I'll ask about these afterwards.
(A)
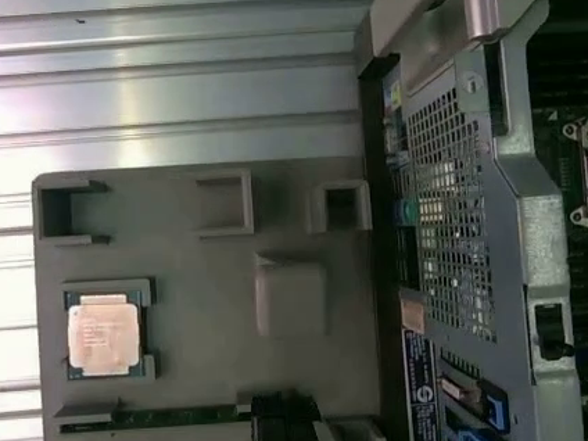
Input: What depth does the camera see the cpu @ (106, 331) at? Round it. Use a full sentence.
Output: The picture puts the cpu @ (106, 331) at a depth of 33 cm.
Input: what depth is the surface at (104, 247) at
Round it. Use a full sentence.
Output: Seen from the camera, the surface at (104, 247) lies at a depth of 34 cm.
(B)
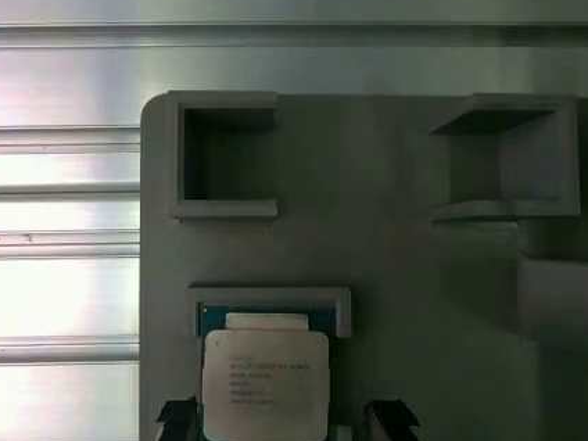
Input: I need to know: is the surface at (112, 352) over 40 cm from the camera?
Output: No
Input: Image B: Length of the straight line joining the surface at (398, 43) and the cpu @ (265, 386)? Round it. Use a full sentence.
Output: A string stretched from the surface at (398, 43) to the cpu @ (265, 386) would measure 14 cm.
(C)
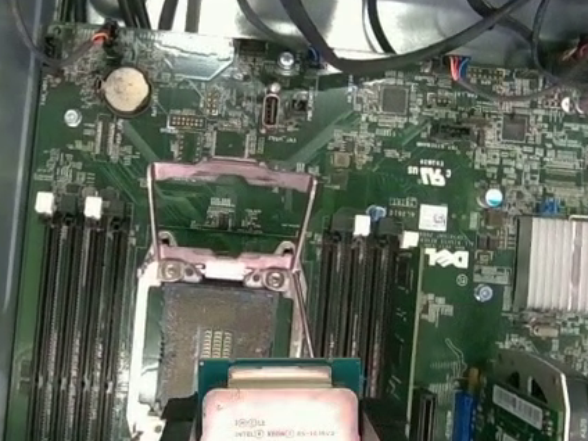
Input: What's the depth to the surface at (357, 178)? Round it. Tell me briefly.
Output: The surface at (357, 178) is at a depth of 26 cm.
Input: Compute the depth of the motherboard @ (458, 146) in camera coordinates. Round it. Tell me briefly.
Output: The depth of the motherboard @ (458, 146) is 26 cm.
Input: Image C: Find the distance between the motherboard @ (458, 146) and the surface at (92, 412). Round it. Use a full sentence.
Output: The segment joining the motherboard @ (458, 146) and the surface at (92, 412) has a length of 21 cm.
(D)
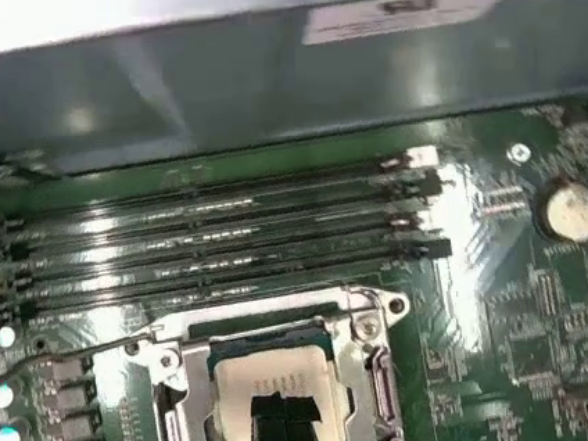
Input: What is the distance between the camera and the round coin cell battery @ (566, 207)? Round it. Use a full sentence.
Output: Along the camera's viewing axis, the round coin cell battery @ (566, 207) is 20 cm out.
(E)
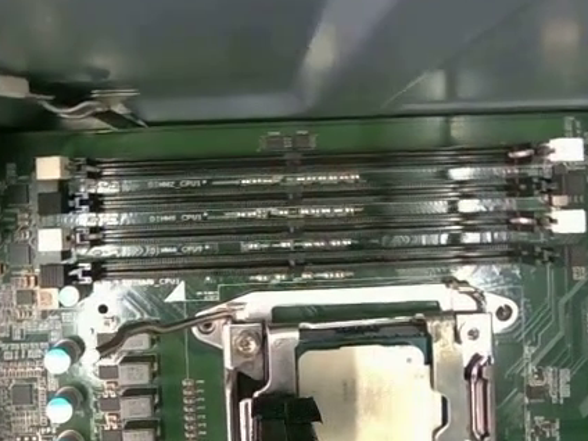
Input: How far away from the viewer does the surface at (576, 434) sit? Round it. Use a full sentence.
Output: From where the picture was taken, the surface at (576, 434) is about 19 cm away.
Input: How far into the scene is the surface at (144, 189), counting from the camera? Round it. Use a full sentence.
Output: The camera's distance to the surface at (144, 189) comes out to 17 cm.
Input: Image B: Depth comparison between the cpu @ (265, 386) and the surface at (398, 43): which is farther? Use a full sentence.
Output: Depth comparison of the cpu @ (265, 386) and the surface at (398, 43): the farther is the surface at (398, 43).
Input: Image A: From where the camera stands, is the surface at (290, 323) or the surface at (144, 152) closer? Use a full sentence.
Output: In the depth comparison of the surface at (290, 323) and the surface at (144, 152), the closer one is the surface at (290, 323).
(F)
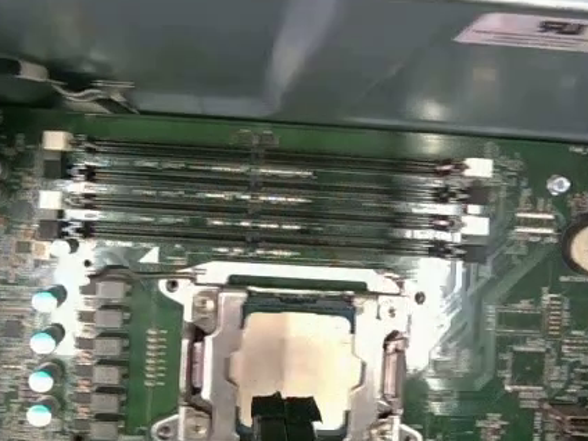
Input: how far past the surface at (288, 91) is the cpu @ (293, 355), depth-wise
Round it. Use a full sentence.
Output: Taking the surface at (288, 91) as the reference, the cpu @ (293, 355) is farther away by 4 cm.
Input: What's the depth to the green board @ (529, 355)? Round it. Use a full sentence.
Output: The distance between the lens and the green board @ (529, 355) is 22 cm.
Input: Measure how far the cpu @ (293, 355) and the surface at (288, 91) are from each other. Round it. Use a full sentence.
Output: As the crow flies, the cpu @ (293, 355) to the surface at (288, 91) is 10 cm.
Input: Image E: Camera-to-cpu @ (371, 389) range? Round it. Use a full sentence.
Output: In camera coordinates, the cpu @ (371, 389) has a depth of 17 cm.
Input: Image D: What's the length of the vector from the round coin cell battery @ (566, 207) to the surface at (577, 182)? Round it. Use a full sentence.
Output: The vector from the round coin cell battery @ (566, 207) to the surface at (577, 182) has a length of 1 cm.
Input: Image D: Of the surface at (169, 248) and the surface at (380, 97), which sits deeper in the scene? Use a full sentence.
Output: Measured from the camera, the farther of the surface at (169, 248) and the surface at (380, 97) is the surface at (169, 248).
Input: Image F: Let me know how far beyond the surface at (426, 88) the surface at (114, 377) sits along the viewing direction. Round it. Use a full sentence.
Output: Subtracting the depth of the surface at (426, 88) from that of the surface at (114, 377) gives 5 cm.
